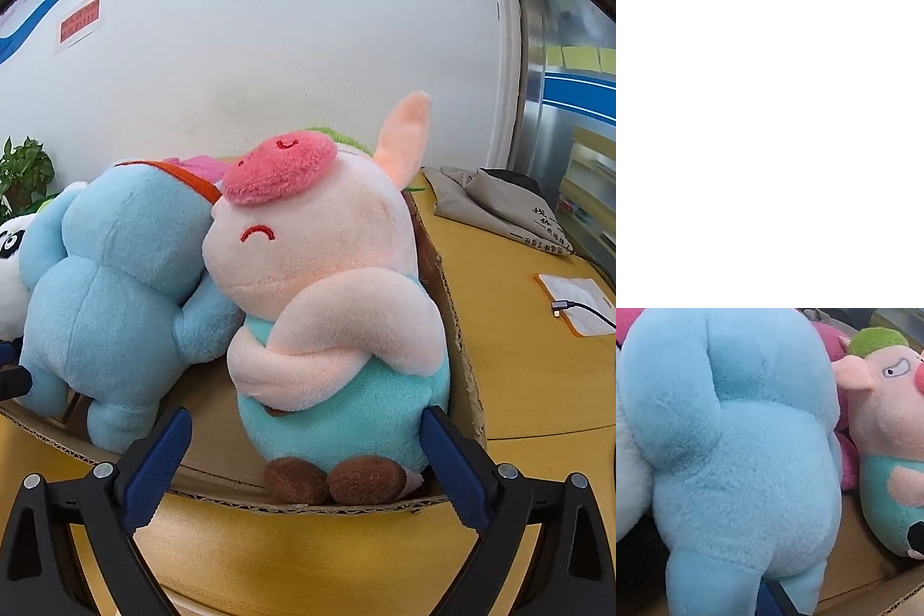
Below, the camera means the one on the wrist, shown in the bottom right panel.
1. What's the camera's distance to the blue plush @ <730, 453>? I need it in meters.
0.116 m
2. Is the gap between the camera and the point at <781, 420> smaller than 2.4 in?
nope
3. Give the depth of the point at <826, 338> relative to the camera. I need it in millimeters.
278 mm
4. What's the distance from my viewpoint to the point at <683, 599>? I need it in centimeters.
10.3 cm
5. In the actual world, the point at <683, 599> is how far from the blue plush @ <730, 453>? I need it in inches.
2.2 in
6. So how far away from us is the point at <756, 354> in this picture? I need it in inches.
5.0 in
